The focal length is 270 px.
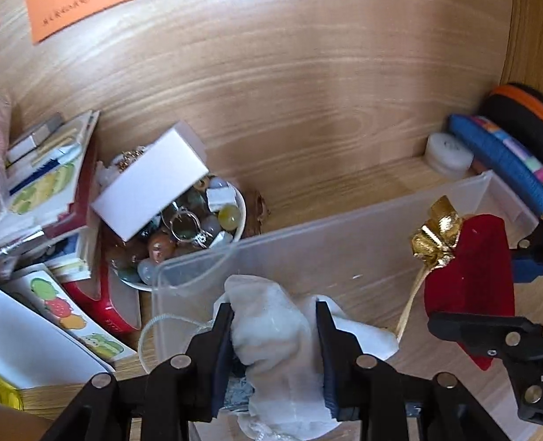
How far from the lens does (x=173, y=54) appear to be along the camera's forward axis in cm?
15.9

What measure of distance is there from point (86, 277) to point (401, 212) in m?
0.192

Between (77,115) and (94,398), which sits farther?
(77,115)

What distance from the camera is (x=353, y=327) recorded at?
0.116 meters

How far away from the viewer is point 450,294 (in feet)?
0.355

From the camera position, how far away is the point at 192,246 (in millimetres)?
166

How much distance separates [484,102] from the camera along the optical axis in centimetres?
27.1

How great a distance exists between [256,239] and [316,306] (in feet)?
0.176

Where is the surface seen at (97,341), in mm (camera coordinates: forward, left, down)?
(143, 119, 79)

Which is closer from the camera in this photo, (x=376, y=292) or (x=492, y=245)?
(x=492, y=245)

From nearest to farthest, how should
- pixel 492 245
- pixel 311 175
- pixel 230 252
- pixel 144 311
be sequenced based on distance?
pixel 492 245 < pixel 230 252 < pixel 144 311 < pixel 311 175

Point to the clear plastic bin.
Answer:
[363,239]

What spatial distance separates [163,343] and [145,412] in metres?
0.061

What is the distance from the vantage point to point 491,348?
0.253 feet

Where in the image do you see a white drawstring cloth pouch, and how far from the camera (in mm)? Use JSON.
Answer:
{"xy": [275, 345], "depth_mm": 85}

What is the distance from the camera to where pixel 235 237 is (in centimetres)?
17.5

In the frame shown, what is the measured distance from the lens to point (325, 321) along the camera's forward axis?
0.093m

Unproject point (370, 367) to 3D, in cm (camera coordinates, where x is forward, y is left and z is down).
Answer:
(6.6, -2.9, 4.2)

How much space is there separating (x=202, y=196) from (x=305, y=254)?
3.34 inches
